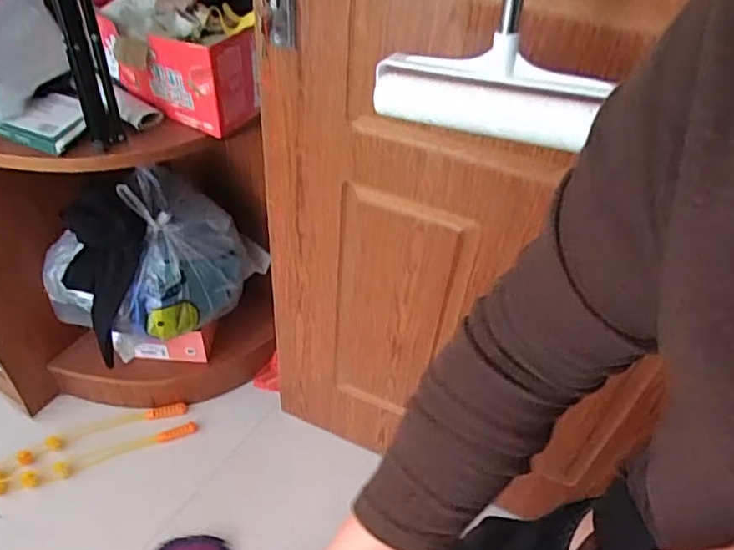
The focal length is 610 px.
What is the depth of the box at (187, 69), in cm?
98.7
